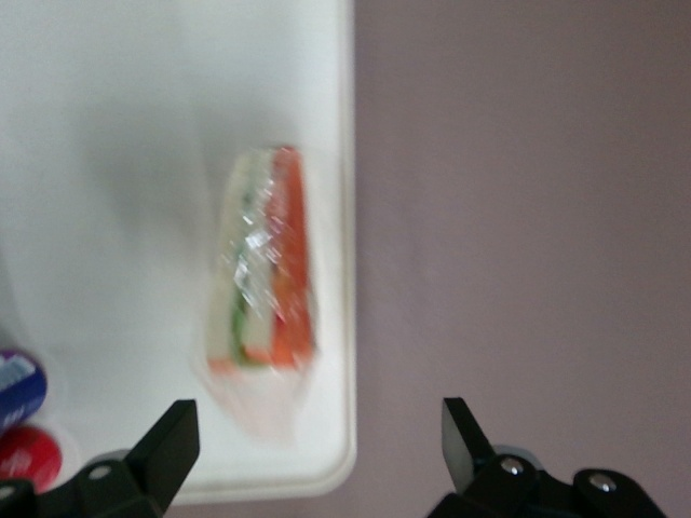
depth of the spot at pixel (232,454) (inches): 11.8
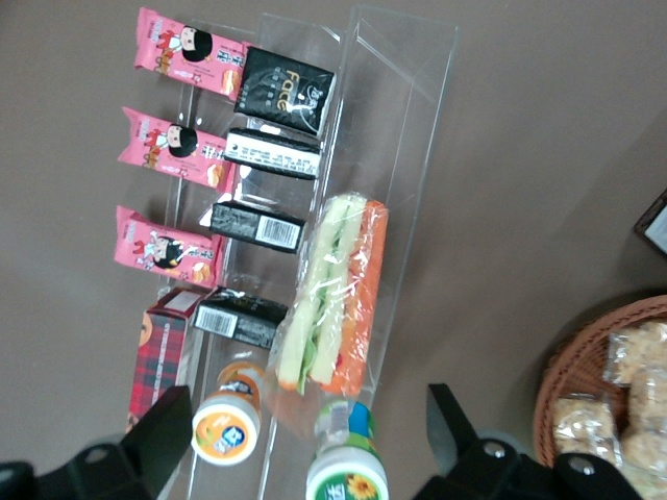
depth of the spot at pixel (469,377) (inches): 19.4
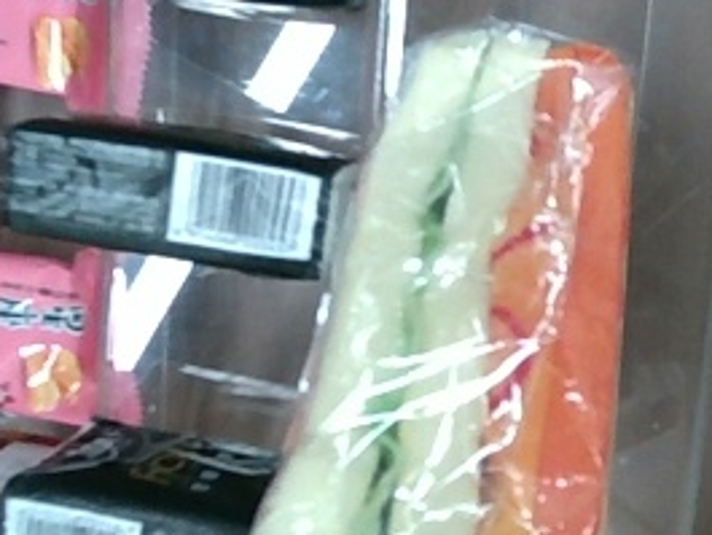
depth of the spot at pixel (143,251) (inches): 9.3
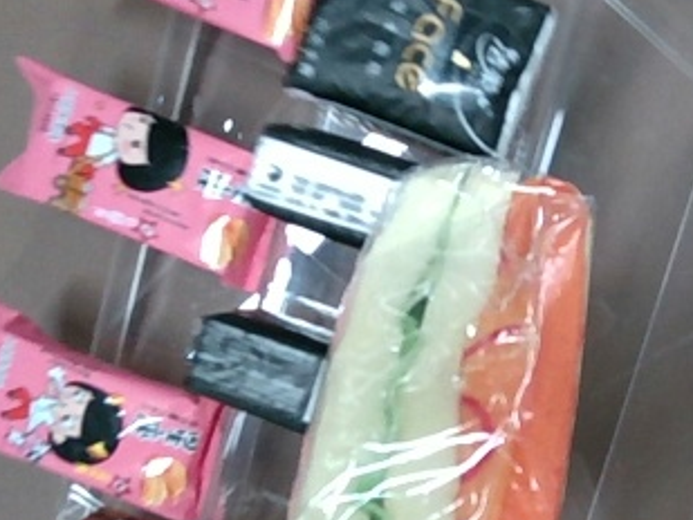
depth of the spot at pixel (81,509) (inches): 16.7
